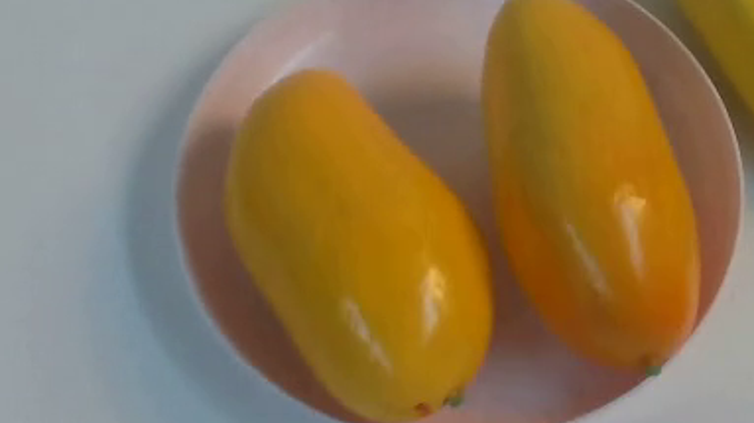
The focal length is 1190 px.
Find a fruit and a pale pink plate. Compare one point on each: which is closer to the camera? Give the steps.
Fruit: pixel (365, 252), depth ≈ 33.4 cm
Pale pink plate: pixel (400, 26), depth ≈ 43.7 cm
Depths: 33.4 < 43.7
Closer to the camera: fruit
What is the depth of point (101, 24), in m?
0.449
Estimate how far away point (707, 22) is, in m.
0.418
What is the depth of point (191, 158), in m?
0.402
